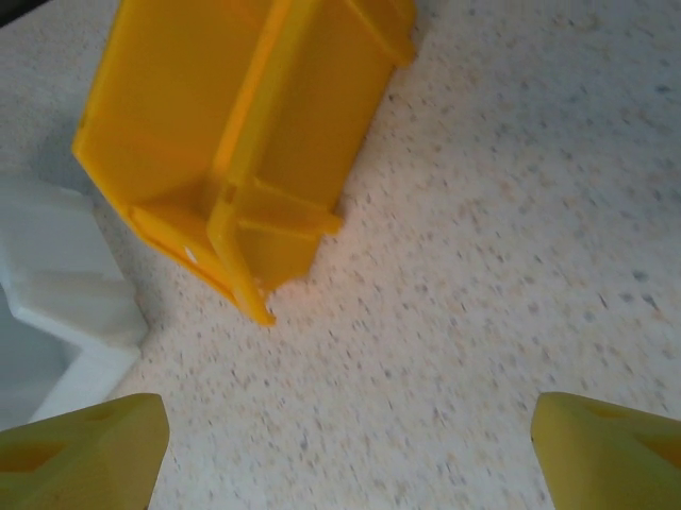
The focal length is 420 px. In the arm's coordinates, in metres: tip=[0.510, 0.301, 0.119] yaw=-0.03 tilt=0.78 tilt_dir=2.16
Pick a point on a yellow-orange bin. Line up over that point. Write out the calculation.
Yellow-orange bin: at (230, 108)
Spot straight below the gripper: (463, 369)
Gap right in the picture ≈ -0.132 m
Gap up in the picture ≈ 0.151 m
Picture right, in the arm's axes = (cos(yaw), sin(yaw)) = (cos(-0.03), sin(-0.03)) = (1.000, -0.030)
Picture up, in the arm's axes = (-sin(yaw), cos(yaw)) = (0.030, 1.000)
Move = gap right * picture right + gap up * picture up = -0.132 * (1.000, -0.030) + 0.151 * (0.030, 1.000) = (-0.127, 0.155) m
New position = tip + move = (0.510, 0.301) + (-0.127, 0.155) = (0.383, 0.456) m
Length of the move = sqrt((-0.127)^2 + 0.155^2) = 0.200 m
Lined up before the move (within 0.02 m)? 0.200 >= 0.02, so no
